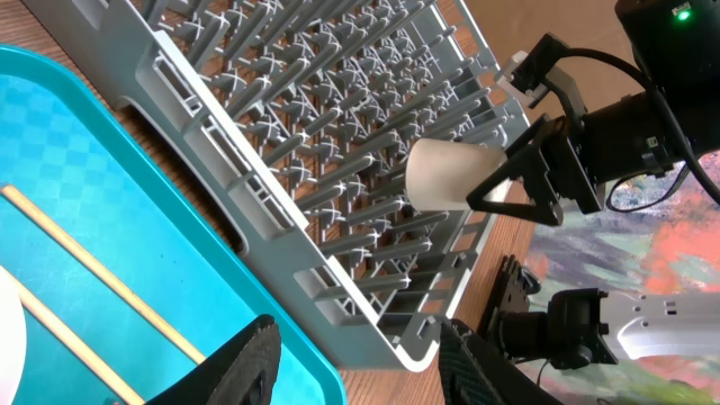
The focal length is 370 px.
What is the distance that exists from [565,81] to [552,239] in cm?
85.3

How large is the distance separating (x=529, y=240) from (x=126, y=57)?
0.70 meters

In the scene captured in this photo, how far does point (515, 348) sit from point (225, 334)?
378 mm

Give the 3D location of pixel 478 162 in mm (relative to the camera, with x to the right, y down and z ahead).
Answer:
(111, -39, 344)

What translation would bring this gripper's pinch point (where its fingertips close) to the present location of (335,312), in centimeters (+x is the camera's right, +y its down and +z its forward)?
(-2.1, 5.9, 21.5)

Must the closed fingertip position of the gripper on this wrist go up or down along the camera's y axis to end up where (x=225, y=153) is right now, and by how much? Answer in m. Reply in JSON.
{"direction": "up", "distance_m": 0.071}

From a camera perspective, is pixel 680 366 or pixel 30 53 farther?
pixel 680 366

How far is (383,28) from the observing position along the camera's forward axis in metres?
0.51

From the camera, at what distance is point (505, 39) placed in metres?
0.79

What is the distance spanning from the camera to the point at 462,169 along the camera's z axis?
0.35m

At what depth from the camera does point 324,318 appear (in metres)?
0.32

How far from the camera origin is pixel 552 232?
1007 millimetres

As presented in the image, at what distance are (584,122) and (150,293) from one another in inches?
13.95

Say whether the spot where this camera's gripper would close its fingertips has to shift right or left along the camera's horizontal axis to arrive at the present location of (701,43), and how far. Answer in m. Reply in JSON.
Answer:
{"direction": "right", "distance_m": 0.194}

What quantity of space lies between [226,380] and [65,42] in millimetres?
328

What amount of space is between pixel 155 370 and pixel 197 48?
252 mm

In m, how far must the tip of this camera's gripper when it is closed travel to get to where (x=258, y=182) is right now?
0.21

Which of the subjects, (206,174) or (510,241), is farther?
(510,241)

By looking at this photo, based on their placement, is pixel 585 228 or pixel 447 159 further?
pixel 585 228

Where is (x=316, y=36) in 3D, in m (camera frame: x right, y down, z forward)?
(-0.054, -0.201, 0.439)

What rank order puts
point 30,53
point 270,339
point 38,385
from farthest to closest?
1. point 30,53
2. point 38,385
3. point 270,339

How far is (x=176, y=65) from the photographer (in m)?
0.23

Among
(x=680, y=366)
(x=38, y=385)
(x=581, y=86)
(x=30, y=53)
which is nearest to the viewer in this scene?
(x=38, y=385)

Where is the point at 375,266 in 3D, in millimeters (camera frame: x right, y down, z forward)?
(16, 71, 416)

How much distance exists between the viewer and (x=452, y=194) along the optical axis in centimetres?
35.4

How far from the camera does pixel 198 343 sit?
0.29m

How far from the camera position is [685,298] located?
378mm
